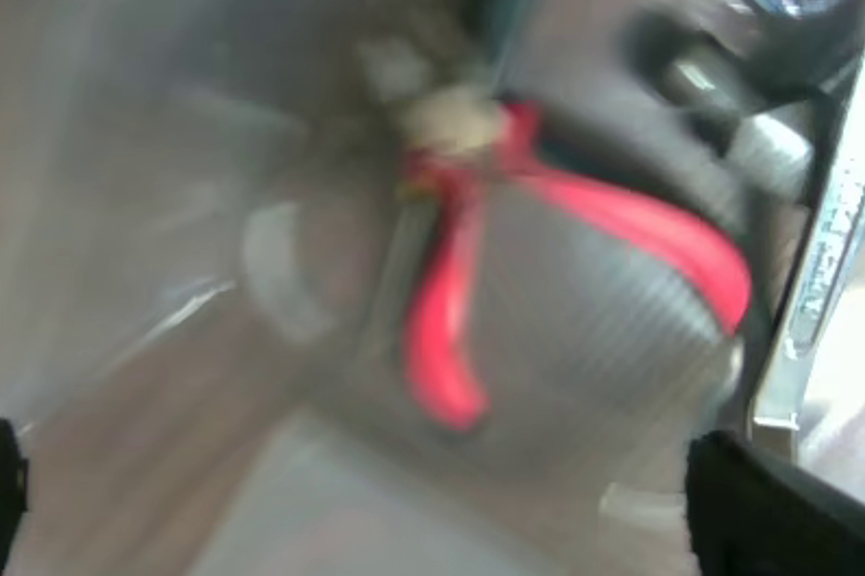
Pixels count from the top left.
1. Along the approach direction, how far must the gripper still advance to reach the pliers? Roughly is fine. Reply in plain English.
That'd be 66 millimetres.
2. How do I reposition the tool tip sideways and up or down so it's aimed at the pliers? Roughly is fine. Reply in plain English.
Move 68 millimetres to the right and 1 millimetre up.
